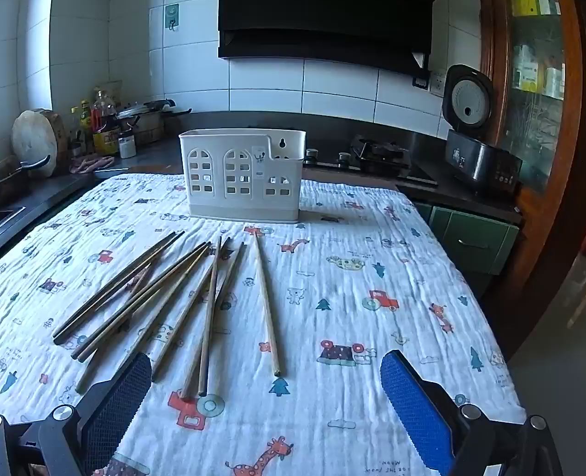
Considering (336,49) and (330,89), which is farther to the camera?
(330,89)

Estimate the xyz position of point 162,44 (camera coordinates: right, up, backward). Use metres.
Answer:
(-0.576, 0.957, -1.020)

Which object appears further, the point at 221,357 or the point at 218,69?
the point at 218,69

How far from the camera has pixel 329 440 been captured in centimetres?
16.7

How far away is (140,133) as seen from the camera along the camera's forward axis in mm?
1038

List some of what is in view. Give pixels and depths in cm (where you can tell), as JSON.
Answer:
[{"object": "rice cooker", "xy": [476, 145], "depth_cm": 81.6}, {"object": "pan", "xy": [7, 177]}, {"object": "wooden cabinet", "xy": [541, 76]}, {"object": "round board", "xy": [34, 138]}]

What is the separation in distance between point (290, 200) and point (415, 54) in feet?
3.52

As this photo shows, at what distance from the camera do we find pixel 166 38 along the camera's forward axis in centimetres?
100.6

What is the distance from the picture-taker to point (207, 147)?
1.318 feet

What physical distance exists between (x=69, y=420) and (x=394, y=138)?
4.473ft

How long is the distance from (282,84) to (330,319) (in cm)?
115.1

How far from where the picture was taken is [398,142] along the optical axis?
1200 mm

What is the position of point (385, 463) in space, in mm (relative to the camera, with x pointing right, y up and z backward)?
(74, -159, -150)

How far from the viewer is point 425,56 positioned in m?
0.95

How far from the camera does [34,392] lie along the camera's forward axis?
0.485 feet

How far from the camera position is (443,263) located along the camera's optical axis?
0.39 meters

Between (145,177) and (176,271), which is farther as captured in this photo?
(145,177)

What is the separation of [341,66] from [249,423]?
1295 millimetres
